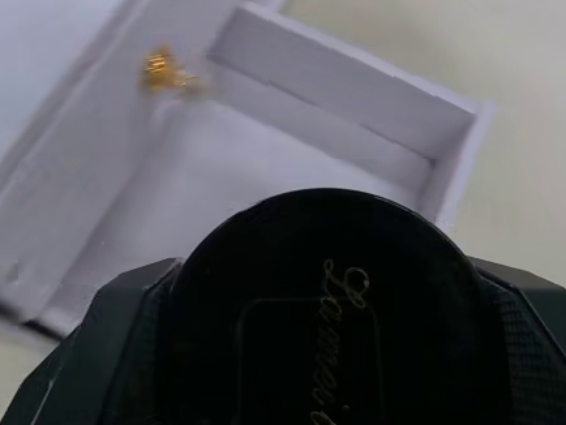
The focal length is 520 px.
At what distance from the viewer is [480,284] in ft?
0.244

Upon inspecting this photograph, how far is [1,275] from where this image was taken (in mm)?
117

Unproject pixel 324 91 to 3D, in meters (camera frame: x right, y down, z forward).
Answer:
(0.016, -0.049, 0.212)

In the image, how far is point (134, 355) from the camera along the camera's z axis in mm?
64

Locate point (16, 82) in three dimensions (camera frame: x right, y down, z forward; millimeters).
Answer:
(-57, -28, 109)

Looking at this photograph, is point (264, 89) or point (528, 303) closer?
point (528, 303)

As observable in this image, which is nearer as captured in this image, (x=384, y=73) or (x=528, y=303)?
(x=528, y=303)

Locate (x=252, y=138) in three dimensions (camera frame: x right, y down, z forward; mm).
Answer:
(-13, -31, 219)

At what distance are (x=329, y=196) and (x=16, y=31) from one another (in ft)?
0.280

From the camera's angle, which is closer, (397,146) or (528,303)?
(528,303)

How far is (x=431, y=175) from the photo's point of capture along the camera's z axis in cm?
21.2

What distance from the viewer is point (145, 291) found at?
2.88 inches

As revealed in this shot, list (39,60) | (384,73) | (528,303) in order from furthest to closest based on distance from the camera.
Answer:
(384,73) > (39,60) > (528,303)

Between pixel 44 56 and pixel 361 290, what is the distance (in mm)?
86

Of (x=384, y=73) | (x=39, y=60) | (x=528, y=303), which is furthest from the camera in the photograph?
(x=384, y=73)

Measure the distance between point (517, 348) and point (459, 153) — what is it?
12.4 centimetres

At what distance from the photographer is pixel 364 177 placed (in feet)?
0.710

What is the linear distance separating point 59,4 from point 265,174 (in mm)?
111

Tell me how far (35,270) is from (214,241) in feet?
0.254

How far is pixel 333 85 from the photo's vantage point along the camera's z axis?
207 mm

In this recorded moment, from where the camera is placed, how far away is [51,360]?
0.205ft

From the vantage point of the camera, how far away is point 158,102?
0.519ft
